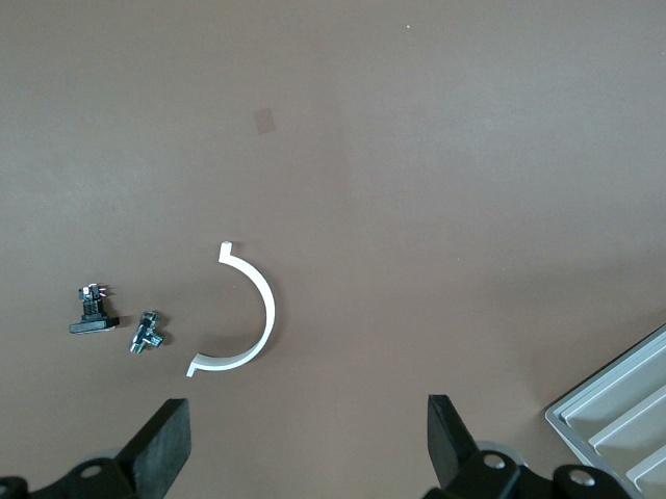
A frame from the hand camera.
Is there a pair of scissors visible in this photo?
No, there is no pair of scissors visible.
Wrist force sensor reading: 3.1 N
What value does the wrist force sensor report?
It reports 3.1 N.
What distance separates the white curved strip at column 270, row 310 from the camera? In cm, please. Round it.
55 cm.
Next, the distance between the white curved strip at column 270, row 310 and the spot at column 402, row 59. In cm, please. Round it.
37 cm.
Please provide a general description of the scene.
A plain, brownish-grey surface holds a white curved piece and two small dark fittings with shiny metallic parts. Part of a light grey tray with compartments is visible at the lower right. Two black gripper fingers extend into view along the bottom edge.
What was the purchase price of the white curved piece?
The photo cannot show its price.
